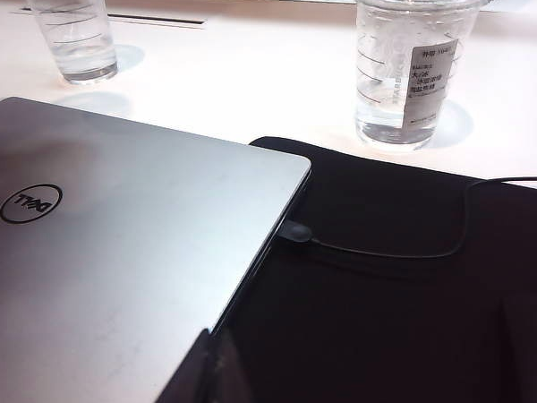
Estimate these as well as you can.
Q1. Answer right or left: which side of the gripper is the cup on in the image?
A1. left

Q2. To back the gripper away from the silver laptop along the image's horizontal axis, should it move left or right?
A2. right

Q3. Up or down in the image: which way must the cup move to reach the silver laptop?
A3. down

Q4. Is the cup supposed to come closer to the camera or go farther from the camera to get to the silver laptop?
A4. closer

